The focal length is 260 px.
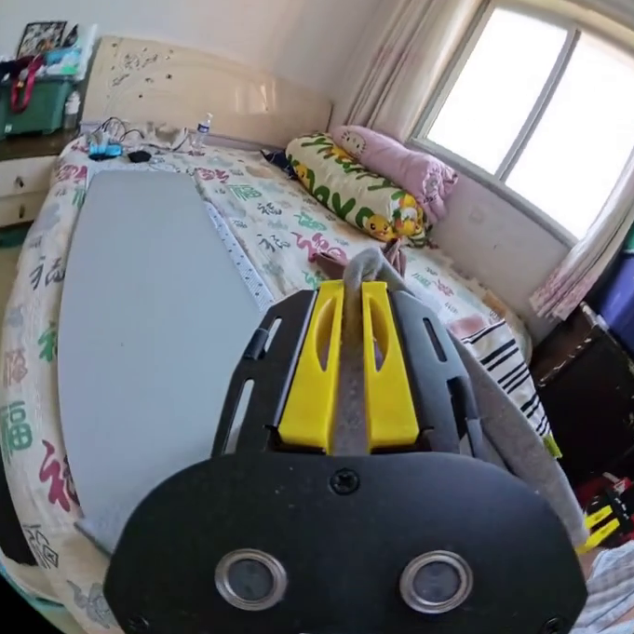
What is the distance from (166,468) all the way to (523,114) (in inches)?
90.16

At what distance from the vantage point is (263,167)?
4.817 feet

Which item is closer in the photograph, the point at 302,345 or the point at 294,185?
the point at 302,345

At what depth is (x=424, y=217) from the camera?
1414 mm

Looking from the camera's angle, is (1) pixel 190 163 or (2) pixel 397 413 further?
(1) pixel 190 163

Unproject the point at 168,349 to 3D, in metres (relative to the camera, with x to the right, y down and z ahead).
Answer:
(-0.281, 0.068, 0.457)

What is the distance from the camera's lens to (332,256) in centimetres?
86.3

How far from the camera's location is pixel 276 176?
4.721ft

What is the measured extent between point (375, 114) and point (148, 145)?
157.4cm

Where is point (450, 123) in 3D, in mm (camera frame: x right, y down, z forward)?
(975, -1434, 1421)

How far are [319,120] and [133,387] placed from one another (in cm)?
242.5

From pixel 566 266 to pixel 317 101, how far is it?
227.1cm

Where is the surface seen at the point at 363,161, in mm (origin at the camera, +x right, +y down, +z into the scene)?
(258, -908, 1334)

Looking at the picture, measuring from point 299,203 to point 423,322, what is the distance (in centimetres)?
130.3

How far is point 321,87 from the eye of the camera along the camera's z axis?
1.677 metres

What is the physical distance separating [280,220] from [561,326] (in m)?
1.522

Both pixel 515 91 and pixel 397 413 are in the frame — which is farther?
pixel 515 91

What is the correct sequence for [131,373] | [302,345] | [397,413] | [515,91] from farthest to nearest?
[515,91]
[131,373]
[302,345]
[397,413]

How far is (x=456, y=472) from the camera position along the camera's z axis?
0.157 feet

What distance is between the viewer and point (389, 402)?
71 millimetres

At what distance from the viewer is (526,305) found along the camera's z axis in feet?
4.094

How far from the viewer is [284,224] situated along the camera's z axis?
1.014 metres

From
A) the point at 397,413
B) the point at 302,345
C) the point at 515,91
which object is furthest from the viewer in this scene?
the point at 515,91
